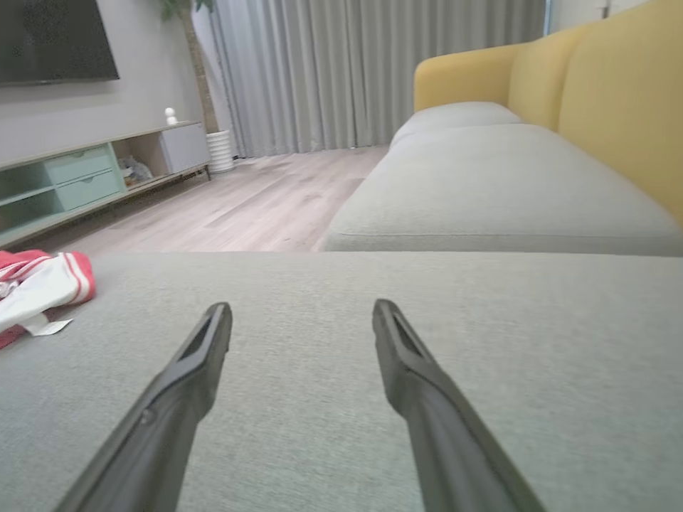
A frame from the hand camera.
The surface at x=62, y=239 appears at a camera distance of 1.97 m.
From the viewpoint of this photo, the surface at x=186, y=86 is 3.26 m away.
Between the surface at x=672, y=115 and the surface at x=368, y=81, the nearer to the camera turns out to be the surface at x=672, y=115.
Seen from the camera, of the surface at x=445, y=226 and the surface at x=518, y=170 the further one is the surface at x=518, y=170.
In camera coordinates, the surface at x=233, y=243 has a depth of 1.60 m.
